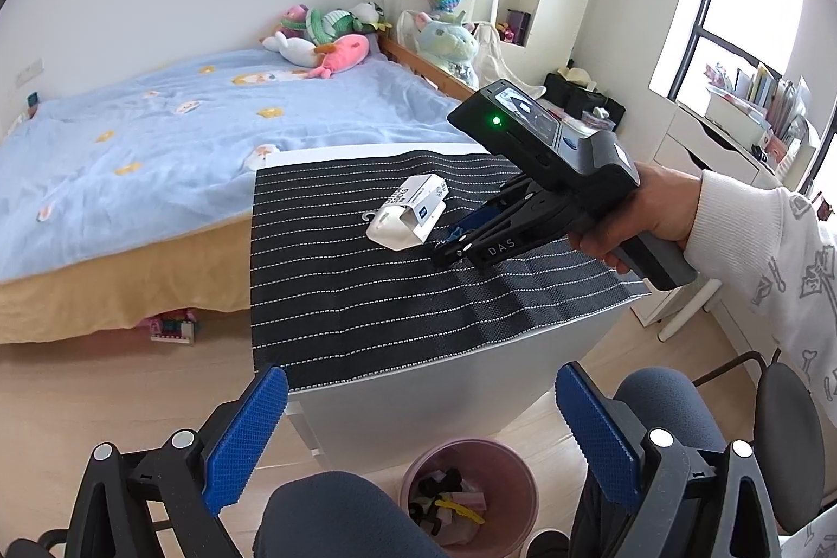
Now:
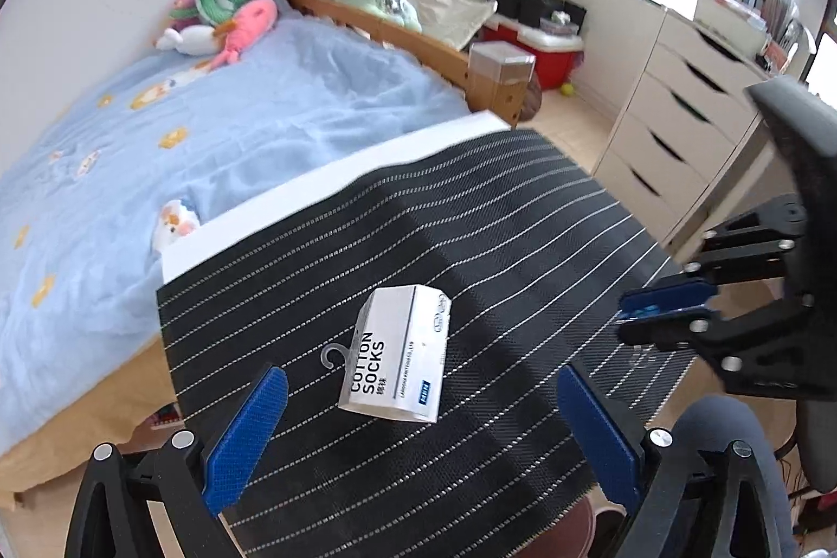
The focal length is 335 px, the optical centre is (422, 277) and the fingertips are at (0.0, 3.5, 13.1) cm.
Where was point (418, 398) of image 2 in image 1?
[418, 211]
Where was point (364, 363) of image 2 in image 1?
[394, 195]
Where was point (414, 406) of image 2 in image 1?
[415, 213]
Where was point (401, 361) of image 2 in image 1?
[415, 193]
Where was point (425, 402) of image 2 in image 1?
[422, 216]
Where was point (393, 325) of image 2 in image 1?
[415, 184]
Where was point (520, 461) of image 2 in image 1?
[473, 296]
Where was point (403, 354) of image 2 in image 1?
[417, 191]
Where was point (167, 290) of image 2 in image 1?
[268, 170]
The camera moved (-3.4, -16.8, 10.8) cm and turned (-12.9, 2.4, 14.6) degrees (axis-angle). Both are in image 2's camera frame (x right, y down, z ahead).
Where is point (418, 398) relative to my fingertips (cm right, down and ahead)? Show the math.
Same point in image 1: (418, 211)
Lens distortion: small
With the camera's turn undone = (418, 211) rotated by (12.9, -2.4, -14.6) degrees = (375, 133)
Disparity in y = 133 - 398 = -265 px
Pixels from centre = 133 - 277 = -144 px
Depth = (focal length · move down - pixels from centre · move ahead) / disparity = (335 · (-16.8) - (-144) · 10.8) / (-265) = (-5628 - (-1555.2)) / (-265) = -4072.8 / (-265) = 15.4 cm
Right of the camera ≈ -0.2 cm
Down from the camera ≈ 5.9 cm
From the fingertips = (right, down, depth) - fingertips = (-0.2, 5.9, 15.4) - (0.0, 3.5, 13.1) = (-0.2, 2.4, 2.3) cm
Would closing now pinch that exact spot? no
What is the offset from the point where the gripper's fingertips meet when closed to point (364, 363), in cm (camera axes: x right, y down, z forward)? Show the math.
Same point in image 1: (394, 195)
Lens distortion: small
With the camera's turn undone = (394, 195) rotated by (12.9, -2.4, -14.6) degrees = (345, 122)
Disparity in y = 122 - 363 = -241 px
Pixels from centre = 122 - 277 = -155 px
Depth = (focal length · move down - pixels from centre · move ahead) / disparity = (335 · (-16.8) - (-155) · 10.8) / (-241) = (-5628 - (-1674)) / (-241) = -3954 / (-241) = 16.4 cm
Right of the camera ≈ -2.9 cm
Down from the camera ≈ 4.4 cm
From the fingertips = (right, down, depth) - fingertips = (-2.9, 4.4, 16.4) - (0.0, 3.5, 13.1) = (-2.9, 0.9, 3.3) cm
Would closing now pinch that exact spot? no
